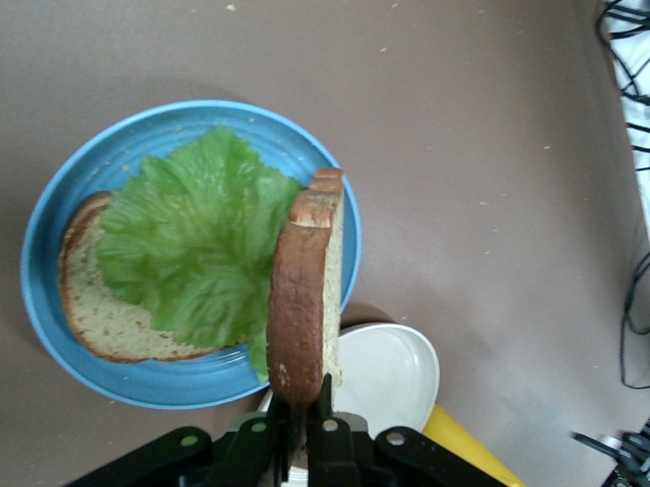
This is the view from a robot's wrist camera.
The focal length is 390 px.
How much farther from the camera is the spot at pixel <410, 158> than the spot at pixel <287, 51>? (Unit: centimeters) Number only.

7.7

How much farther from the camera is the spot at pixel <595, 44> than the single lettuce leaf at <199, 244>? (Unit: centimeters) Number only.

16.6

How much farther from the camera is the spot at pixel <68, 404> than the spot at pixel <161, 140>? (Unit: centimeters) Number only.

3.7

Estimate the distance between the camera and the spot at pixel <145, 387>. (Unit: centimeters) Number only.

25.3

